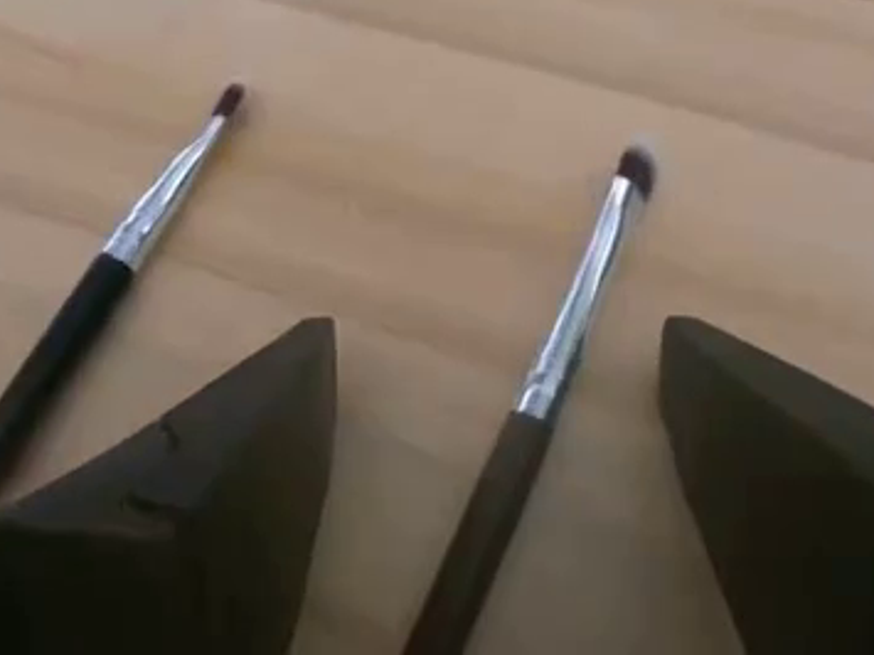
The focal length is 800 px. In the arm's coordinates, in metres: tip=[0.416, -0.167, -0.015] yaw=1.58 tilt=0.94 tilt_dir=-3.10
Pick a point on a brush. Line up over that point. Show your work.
Brush: at (547, 363)
Spot straight below the gripper: (508, 352)
Gap right in the image ~ 0.005 m
Gap up in the image ~ -0.002 m
Image right, in the arm's axes = (cos(yaw), sin(yaw)) = (cos(1.58), sin(1.58)) = (-0.009, 1.000)
Image up, in the arm's axes = (-sin(yaw), cos(yaw)) = (-1.000, -0.009)
Move = gap right * image right + gap up * image up = 0.005 * (-0.009, 1.000) + (-0.002) * (-1.000, -0.009) = (0.002, 0.005) m
New position = tip + move = (0.416, -0.167) + (0.002, 0.005) = (0.418, -0.162) m
Length of the move = sqrt(0.002**2 + 0.005**2) = 0.005 m
Lined up before moving (within 0.02 m)? 0.005 < 0.02, so yes
